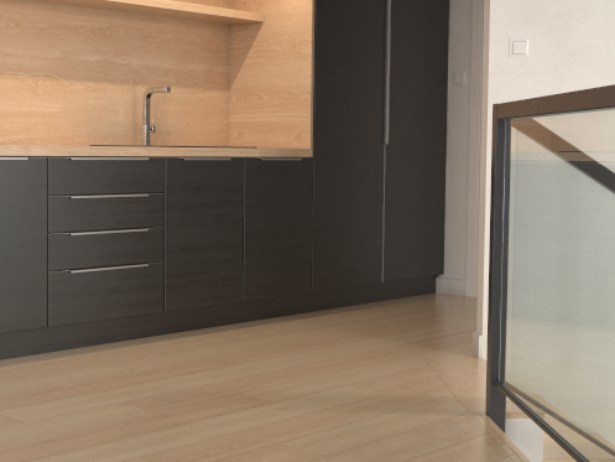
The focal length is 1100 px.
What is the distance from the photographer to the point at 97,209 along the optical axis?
459cm

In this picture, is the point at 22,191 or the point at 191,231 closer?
the point at 22,191

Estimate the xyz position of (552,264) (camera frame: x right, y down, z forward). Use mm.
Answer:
(651, 88, 2929)

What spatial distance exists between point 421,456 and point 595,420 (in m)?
0.64

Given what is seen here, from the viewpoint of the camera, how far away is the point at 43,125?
5.07 meters

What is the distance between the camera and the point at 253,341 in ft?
15.9

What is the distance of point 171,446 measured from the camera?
314 centimetres

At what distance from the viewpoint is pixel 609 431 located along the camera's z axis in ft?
8.13

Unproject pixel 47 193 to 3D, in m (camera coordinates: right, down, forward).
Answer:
(-1.05, -0.15, 4.41)

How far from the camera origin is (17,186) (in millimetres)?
4289

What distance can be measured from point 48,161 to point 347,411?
166cm

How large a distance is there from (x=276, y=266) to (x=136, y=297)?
895 millimetres

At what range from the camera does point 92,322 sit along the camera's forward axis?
4.67 m

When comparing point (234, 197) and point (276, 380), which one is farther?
point (234, 197)

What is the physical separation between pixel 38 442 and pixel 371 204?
3.15 m

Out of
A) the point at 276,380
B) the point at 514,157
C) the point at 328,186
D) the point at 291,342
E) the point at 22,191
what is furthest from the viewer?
the point at 328,186

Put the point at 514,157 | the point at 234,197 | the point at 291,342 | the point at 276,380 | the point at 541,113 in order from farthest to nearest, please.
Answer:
the point at 234,197 > the point at 291,342 > the point at 276,380 > the point at 514,157 > the point at 541,113

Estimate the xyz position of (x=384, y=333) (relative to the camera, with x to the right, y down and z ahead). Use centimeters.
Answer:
(35, 48, 510)

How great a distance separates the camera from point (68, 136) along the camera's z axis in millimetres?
5171

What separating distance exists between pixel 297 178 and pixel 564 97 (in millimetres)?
2855

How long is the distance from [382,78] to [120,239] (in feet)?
6.51

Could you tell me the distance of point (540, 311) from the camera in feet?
9.99
